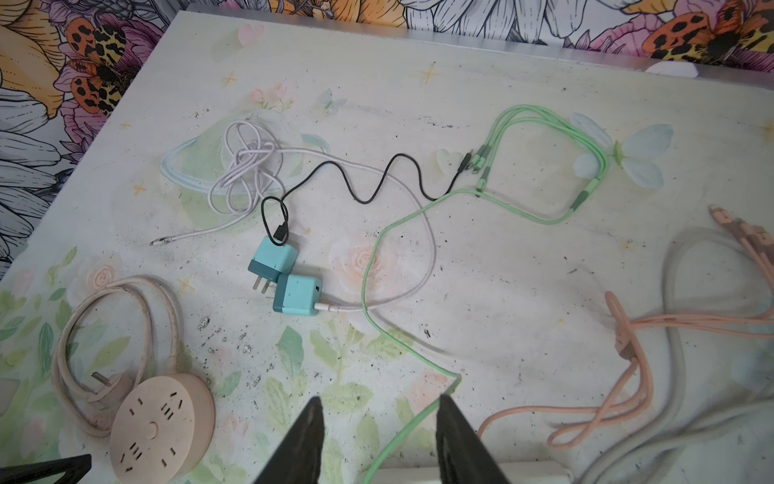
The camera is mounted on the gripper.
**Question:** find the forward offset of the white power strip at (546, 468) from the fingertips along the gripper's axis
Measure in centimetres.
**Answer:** About 7 centimetres.

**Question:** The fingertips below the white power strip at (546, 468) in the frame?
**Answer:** No.

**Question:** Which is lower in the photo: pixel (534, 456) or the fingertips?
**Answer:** In the photo, pixel (534, 456) appears lower than the fingertips.

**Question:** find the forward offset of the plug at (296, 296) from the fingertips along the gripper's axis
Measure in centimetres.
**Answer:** About 19 centimetres.

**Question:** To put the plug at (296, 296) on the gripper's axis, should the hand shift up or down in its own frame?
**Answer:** It's down.

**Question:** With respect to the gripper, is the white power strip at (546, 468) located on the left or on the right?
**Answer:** I'm going with right.

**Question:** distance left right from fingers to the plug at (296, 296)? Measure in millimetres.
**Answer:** That's 88 millimetres left.

